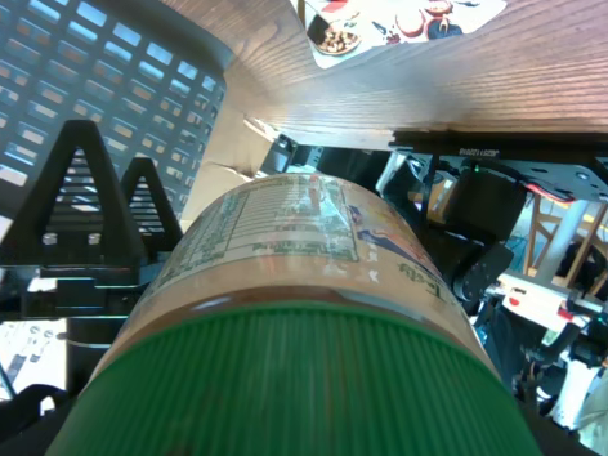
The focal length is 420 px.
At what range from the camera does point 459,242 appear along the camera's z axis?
379 millimetres

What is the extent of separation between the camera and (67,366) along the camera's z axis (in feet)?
0.781

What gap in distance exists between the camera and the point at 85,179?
0.714ft

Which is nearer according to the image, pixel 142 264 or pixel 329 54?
pixel 142 264

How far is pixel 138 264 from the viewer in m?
0.204

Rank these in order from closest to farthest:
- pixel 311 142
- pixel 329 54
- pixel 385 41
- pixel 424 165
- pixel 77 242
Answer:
1. pixel 77 242
2. pixel 385 41
3. pixel 329 54
4. pixel 424 165
5. pixel 311 142

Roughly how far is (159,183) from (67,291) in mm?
118

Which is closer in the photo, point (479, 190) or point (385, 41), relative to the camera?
point (385, 41)

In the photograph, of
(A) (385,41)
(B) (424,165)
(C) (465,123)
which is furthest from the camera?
(B) (424,165)

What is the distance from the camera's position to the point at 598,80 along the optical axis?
0.801 feet

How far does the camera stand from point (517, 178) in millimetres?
385

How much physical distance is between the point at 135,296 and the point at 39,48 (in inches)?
13.57

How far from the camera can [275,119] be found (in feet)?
2.400

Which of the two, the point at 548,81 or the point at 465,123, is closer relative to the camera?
the point at 548,81

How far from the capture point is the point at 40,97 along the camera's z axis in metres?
0.431

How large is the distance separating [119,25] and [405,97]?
1.012ft

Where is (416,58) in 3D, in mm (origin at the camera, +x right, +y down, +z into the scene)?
(86, -129, 317)

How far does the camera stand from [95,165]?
0.212 metres

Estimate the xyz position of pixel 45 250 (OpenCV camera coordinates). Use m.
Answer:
(-0.125, 0.011, 0.200)

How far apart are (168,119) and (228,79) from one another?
17.1 cm

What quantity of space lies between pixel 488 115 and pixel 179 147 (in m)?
0.343

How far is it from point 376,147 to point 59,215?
18.20 inches

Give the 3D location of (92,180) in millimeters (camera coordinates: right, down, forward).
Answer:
(-110, -25, 216)
